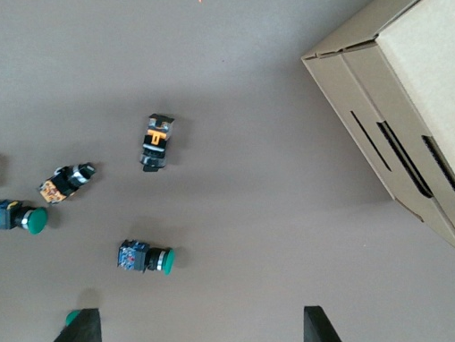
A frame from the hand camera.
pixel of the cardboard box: (437, 106)
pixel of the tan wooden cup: Can't see any tan wooden cup
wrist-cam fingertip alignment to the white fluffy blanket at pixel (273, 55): No white fluffy blanket in view
